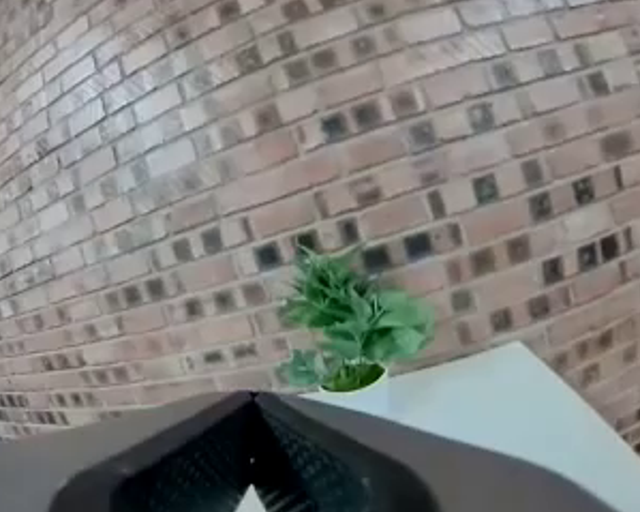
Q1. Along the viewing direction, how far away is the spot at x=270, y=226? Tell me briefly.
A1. The range from the camera to the spot at x=270, y=226 is 0.581 meters.

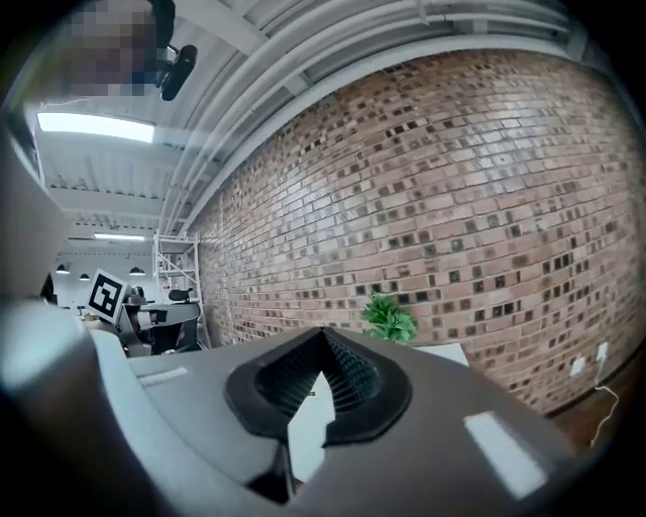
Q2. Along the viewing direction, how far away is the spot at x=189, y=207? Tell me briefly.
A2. The range from the camera to the spot at x=189, y=207 is 2.429 meters.

